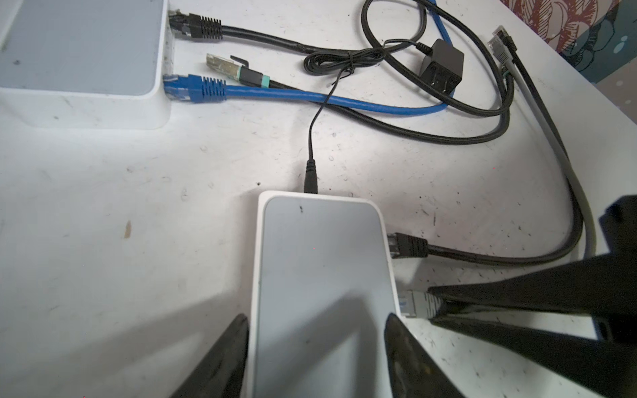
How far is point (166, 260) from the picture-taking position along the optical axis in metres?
0.109

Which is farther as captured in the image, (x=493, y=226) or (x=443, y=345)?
(x=493, y=226)

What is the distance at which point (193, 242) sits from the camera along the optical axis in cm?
11.6

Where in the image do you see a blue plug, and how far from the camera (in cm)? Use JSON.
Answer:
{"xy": [200, 89], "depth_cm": 13.7}

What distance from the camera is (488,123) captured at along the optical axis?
248 mm

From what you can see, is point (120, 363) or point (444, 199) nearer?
point (120, 363)

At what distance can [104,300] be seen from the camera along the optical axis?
0.097 m

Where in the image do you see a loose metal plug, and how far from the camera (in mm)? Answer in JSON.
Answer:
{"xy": [225, 66], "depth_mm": 153}

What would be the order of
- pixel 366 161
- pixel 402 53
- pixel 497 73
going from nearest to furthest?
pixel 366 161 < pixel 402 53 < pixel 497 73

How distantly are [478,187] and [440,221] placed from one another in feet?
0.204

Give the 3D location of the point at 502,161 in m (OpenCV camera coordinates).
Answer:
(0.183, -0.035, 0.227)

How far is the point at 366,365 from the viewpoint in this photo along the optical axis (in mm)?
95

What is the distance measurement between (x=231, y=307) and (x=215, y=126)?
10.3 cm

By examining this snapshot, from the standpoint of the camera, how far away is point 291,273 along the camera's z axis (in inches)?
3.99

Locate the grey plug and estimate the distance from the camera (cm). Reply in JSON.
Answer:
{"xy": [413, 303], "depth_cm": 12.3}

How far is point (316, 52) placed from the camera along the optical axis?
0.626ft

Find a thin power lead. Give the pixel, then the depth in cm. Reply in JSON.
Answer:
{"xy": [311, 180], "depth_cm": 13.8}

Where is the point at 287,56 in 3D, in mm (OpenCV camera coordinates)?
(-27, -116, 195)

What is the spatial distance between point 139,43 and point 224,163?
0.080 m

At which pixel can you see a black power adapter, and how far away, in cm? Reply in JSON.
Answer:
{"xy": [442, 66], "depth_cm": 22.3}

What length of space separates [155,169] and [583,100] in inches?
22.54

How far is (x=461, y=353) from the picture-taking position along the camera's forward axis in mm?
134

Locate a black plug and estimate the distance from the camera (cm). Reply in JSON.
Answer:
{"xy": [200, 26], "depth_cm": 16.0}
